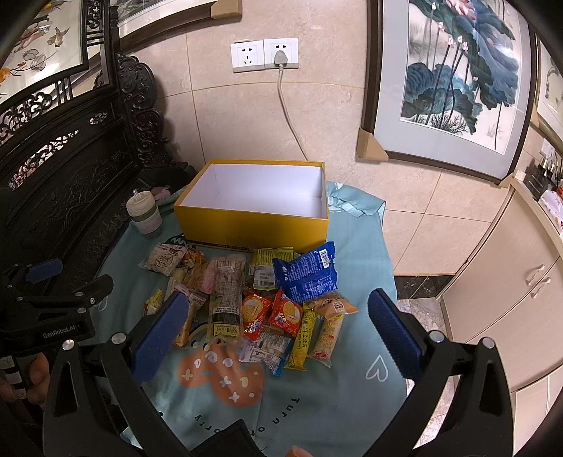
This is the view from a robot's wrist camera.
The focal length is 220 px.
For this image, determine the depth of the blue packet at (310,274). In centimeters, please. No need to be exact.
Somewhere near 35cm.
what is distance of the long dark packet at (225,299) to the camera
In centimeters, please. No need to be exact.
About 33cm.
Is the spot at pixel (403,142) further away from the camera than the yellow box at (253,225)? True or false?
true
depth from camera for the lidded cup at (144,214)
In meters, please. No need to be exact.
0.46m from the camera.
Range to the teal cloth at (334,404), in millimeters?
Its depth is about 245mm.
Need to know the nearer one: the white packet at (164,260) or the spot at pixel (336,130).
The white packet at (164,260) is closer to the camera.
